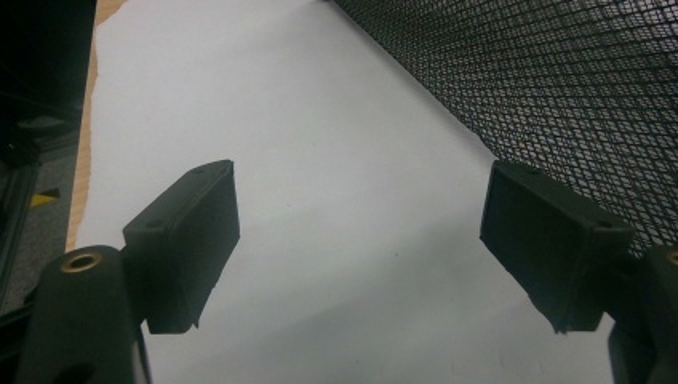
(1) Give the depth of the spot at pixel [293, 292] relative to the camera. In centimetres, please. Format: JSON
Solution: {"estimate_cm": 13.5}
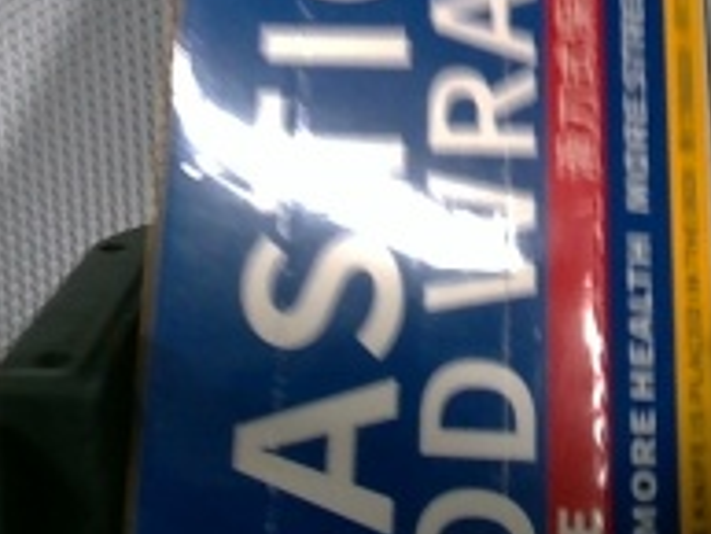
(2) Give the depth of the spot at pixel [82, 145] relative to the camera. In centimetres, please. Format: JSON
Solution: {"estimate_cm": 19.2}
